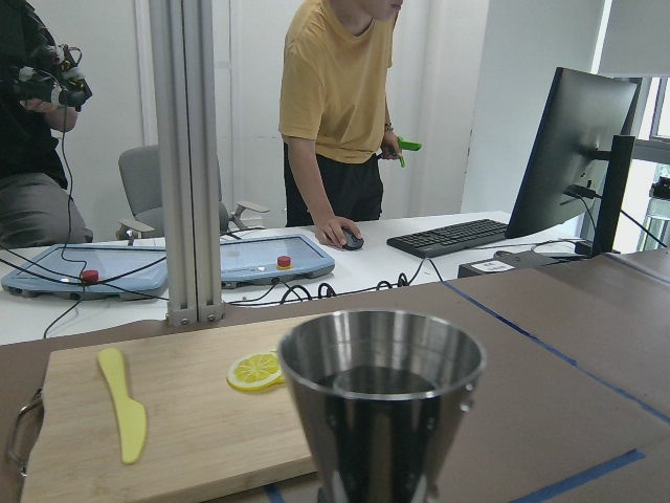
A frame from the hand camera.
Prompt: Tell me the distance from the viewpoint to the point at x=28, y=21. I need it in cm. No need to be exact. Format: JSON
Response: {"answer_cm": 96}

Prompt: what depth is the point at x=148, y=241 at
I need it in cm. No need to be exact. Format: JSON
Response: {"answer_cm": 119}

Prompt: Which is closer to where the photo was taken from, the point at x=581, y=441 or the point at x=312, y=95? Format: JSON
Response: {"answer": "point at x=581, y=441"}

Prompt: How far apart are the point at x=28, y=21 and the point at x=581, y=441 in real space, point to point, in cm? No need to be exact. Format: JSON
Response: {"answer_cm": 117}

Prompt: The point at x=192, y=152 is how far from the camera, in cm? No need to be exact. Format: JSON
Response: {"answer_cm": 55}

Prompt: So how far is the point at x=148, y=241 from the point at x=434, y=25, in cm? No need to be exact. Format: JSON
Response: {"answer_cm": 191}

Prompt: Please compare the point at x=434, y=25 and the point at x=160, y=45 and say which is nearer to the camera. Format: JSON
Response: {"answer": "point at x=160, y=45"}

